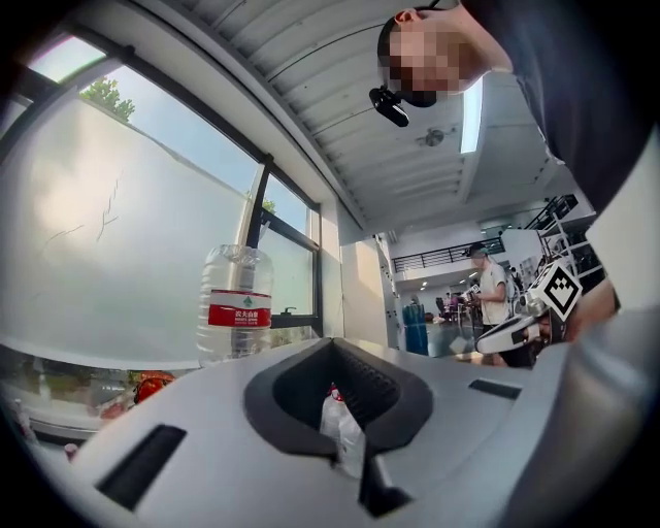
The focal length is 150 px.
(1) Where along the depth axis is the bottle seen at (234, 308), counting from the camera, in centimetres?
Solution: 38
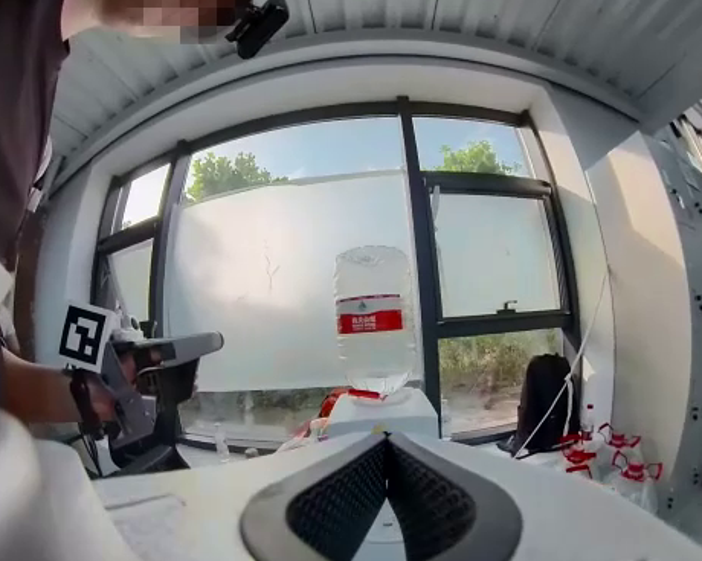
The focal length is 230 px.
(2) Where along the depth axis is the surface at (434, 400), counting from the camera, in centimetres?
Solution: 100
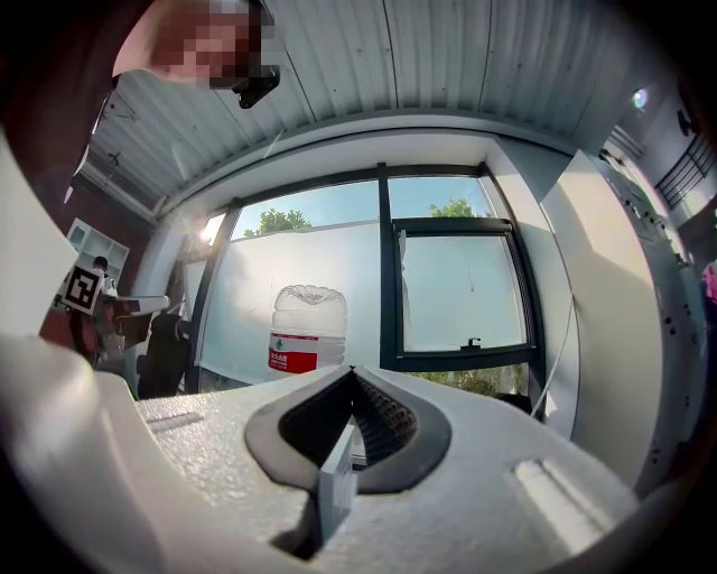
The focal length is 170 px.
(3) Where along the depth axis is the bottle seen at (308, 329), counting from the camera, in centimetres?
Solution: 43
